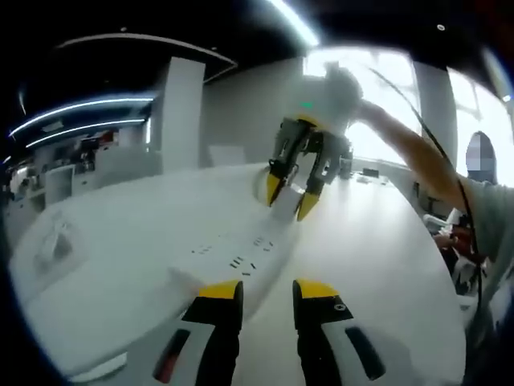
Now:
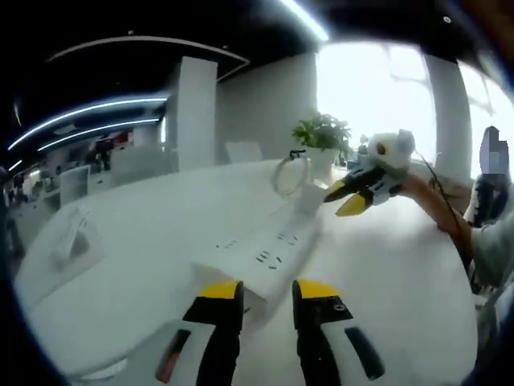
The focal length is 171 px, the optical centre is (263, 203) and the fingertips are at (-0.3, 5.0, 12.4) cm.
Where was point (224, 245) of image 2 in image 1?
[200, 251]
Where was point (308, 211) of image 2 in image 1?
[285, 216]
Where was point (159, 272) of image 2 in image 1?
[138, 276]
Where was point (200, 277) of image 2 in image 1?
[178, 282]
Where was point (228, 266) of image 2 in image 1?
[202, 271]
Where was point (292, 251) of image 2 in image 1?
[267, 257]
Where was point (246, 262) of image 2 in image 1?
[220, 268]
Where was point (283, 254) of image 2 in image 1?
[257, 260]
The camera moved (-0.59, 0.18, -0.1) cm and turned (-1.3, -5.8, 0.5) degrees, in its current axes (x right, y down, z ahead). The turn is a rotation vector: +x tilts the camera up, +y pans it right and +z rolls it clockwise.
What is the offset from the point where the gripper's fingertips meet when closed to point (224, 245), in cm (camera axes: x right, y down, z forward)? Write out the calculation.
Same point in image 1: (200, 251)
Lens distortion: small
Corrected for the turn = (200, 251) rotated by (1.3, 5.8, -0.5) degrees = (220, 246)
Parallax in x = 220 - 224 = -4 px, too small to triangulate
Depth ≈ 17.8 cm
Right of the camera ≈ -4.3 cm
Down from the camera ≈ 4.6 cm
From the fingertips = (right, down, depth) - fingertips = (-4.3, 4.6, 17.8) - (-0.3, 5.0, 12.4) = (-4.0, -0.4, 5.4) cm
If I closed now, would that point be between the fingertips? no
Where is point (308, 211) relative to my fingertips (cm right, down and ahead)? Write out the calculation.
Same point in image 1: (285, 216)
Lens distortion: small
Corrected for the turn = (285, 216) rotated by (1.3, 5.8, -0.5) degrees = (303, 212)
Parallax in x = 303 - 308 = -5 px, too small to triangulate
Depth ≈ 26.2 cm
Right of the camera ≈ 7.1 cm
Down from the camera ≈ 1.2 cm
From the fingertips = (right, down, depth) - fingertips = (7.1, 1.2, 26.2) - (-0.3, 5.0, 12.4) = (7.4, -3.8, 13.8) cm
If I closed now, would that point be between the fingertips? no
